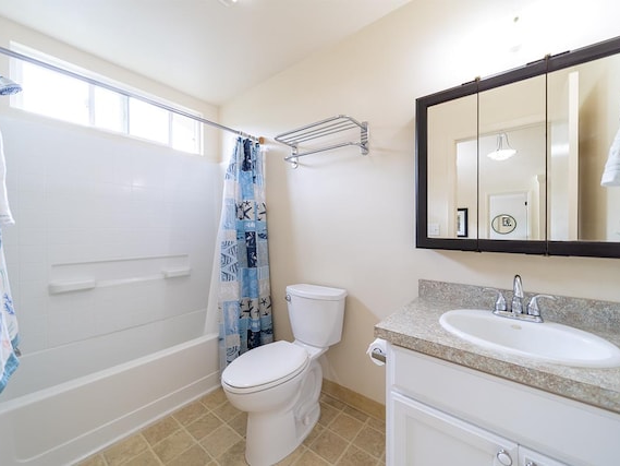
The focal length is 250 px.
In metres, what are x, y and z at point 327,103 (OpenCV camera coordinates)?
(0.13, -0.89, 1.73)

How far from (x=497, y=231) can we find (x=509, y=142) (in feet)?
1.30

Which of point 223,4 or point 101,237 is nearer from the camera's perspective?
point 223,4

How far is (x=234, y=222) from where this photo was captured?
6.43 feet

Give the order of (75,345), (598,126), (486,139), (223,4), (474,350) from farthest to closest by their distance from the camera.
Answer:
(75,345) > (223,4) > (486,139) > (598,126) > (474,350)

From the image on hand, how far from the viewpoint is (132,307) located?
1.97 m

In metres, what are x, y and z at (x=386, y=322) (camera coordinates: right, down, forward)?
(0.31, 0.35, 0.98)

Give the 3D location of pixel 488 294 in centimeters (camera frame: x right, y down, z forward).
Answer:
(83, 28, 112)

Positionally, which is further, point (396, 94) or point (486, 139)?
point (396, 94)

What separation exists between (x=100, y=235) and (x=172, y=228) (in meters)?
0.48

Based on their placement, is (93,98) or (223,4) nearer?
(223,4)

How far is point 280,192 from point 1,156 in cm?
140

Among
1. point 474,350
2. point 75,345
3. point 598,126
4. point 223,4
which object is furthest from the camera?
point 75,345

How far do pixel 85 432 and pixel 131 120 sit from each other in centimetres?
214

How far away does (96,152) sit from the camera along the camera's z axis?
184cm

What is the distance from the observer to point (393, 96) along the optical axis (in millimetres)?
1430

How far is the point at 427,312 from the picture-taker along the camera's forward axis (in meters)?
1.09

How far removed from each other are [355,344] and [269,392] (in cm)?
64

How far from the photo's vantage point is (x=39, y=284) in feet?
5.32

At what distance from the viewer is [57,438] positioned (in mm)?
1311

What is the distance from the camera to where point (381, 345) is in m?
1.03

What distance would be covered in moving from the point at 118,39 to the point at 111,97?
50 centimetres

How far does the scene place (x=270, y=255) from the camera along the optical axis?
2122mm
